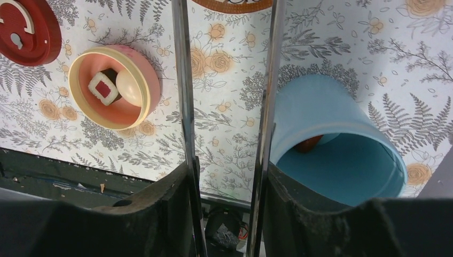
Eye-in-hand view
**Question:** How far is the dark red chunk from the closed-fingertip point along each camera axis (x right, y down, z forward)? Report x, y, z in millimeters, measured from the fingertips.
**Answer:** (-183, -81, 188)

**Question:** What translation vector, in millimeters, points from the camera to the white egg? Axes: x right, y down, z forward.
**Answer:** (-132, -62, 307)

